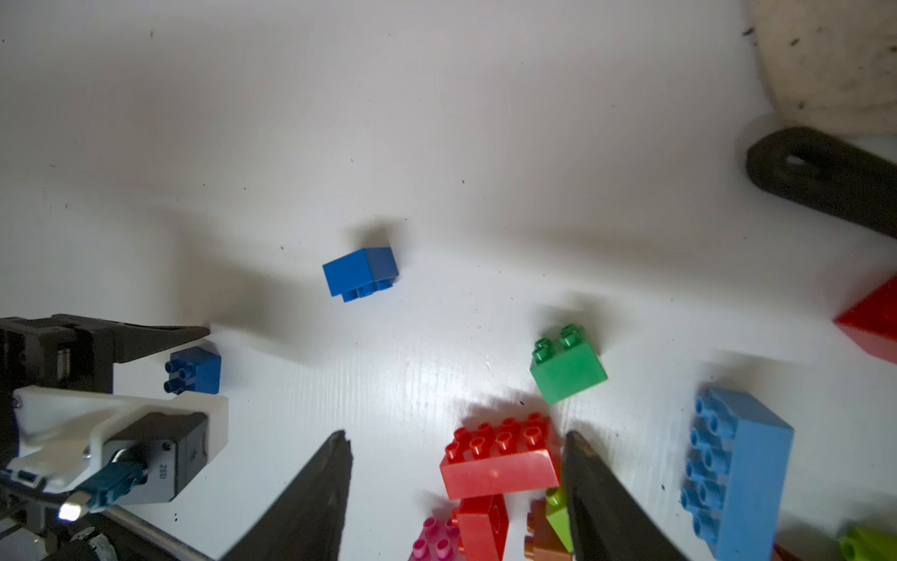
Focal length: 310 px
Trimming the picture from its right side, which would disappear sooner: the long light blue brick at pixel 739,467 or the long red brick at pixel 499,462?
the long light blue brick
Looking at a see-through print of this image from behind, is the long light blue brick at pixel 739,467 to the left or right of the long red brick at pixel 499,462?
left
